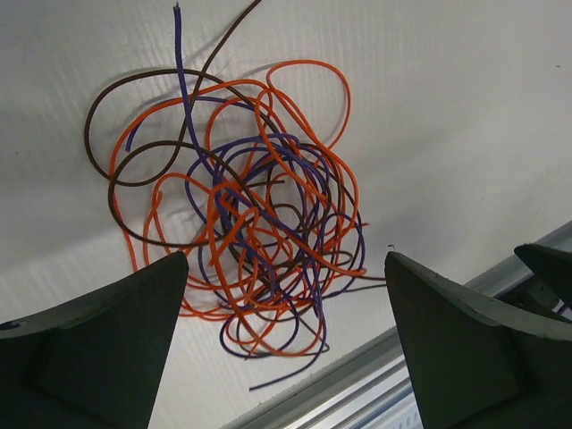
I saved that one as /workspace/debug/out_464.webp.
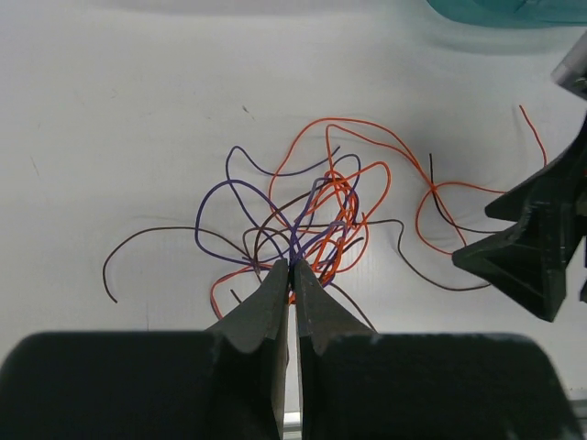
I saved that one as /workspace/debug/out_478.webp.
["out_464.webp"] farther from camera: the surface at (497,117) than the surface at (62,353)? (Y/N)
Y.

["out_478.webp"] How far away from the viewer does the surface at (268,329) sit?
79 millimetres.

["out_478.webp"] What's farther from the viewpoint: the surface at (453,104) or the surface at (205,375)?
The surface at (453,104).

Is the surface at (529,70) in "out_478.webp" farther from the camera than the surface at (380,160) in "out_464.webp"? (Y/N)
Y.

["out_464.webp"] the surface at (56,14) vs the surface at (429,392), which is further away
The surface at (56,14).

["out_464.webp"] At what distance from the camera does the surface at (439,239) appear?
278 millimetres.

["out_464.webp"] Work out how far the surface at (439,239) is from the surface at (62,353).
272 millimetres.

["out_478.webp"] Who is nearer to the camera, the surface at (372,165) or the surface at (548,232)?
The surface at (548,232).

